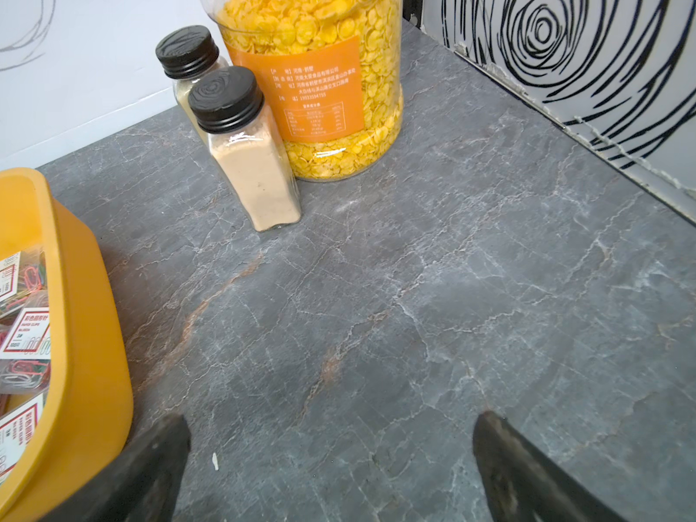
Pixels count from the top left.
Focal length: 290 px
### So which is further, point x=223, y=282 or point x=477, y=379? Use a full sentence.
As for point x=223, y=282 and point x=477, y=379, the farther away is point x=223, y=282.

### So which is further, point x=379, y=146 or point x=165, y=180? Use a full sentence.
As for point x=379, y=146 and point x=165, y=180, the farther away is point x=165, y=180.

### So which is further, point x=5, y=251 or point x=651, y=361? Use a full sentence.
As for point x=5, y=251 and point x=651, y=361, the farther away is point x=5, y=251.

